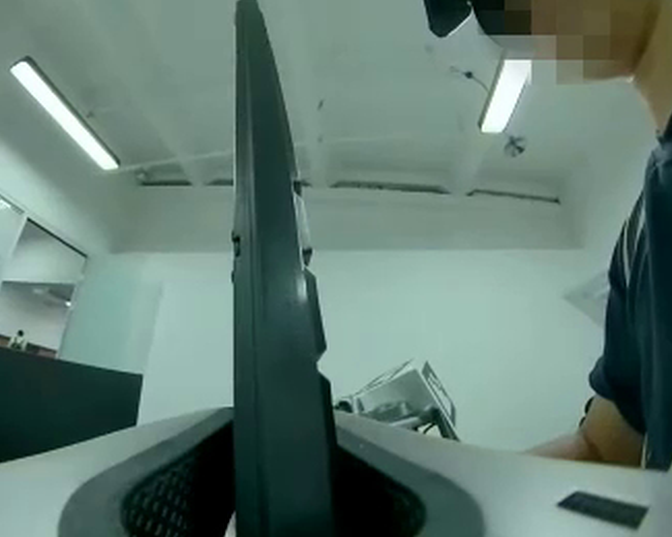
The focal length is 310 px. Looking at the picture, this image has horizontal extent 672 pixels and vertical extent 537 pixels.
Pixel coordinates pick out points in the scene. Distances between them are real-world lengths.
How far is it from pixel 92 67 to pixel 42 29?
21.63 inches

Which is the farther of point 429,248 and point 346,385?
point 429,248

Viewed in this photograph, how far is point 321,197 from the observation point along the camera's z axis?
3.416 m

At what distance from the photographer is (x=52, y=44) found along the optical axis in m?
1.558

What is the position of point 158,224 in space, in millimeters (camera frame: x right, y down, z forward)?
(-2063, -529, 3242)

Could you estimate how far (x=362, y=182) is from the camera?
3514mm

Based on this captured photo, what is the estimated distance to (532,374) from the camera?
2658mm

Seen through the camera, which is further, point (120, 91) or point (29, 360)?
point (120, 91)

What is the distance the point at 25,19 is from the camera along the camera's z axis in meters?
1.277

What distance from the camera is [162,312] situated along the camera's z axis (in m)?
2.737

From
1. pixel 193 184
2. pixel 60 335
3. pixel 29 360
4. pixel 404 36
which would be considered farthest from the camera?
pixel 193 184

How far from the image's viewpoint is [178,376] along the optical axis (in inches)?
96.78

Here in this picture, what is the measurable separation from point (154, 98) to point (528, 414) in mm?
4325

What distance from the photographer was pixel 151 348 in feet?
8.433

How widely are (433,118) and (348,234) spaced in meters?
1.373

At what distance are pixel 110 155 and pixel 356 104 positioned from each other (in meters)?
2.271

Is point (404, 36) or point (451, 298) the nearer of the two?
point (404, 36)

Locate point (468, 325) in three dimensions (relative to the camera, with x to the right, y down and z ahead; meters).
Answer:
(1.196, 0.505, 2.814)

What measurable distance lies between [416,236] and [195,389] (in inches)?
100.68

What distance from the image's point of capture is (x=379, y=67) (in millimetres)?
2298

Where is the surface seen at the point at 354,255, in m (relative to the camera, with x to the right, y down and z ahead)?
(0.183, -0.130, 3.078)

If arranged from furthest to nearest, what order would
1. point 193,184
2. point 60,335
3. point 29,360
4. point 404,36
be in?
1. point 193,184
2. point 60,335
3. point 404,36
4. point 29,360

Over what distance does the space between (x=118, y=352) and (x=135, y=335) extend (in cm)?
24.2
